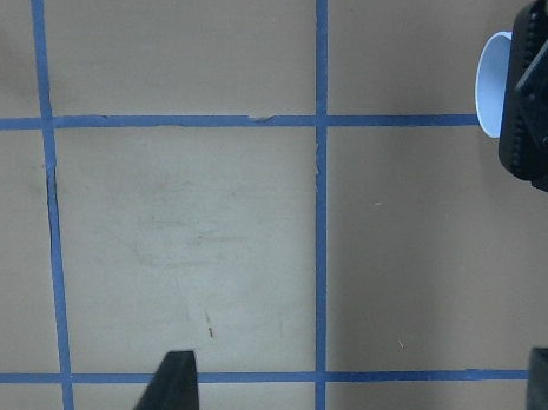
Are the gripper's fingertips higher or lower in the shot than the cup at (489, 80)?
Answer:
The gripper's fingertips are lower in the shot.
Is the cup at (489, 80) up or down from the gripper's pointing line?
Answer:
For pointing at the cup at (489, 80), the required vertical shift in the gripper's frame is up.
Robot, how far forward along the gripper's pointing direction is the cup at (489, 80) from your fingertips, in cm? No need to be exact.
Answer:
The approach-axis offset between the TCP and the cup at (489, 80) is 30 cm.
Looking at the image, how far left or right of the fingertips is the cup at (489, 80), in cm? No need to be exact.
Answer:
For the fingers to line up with the cup at (489, 80), the hand should shift 11 cm to the right.
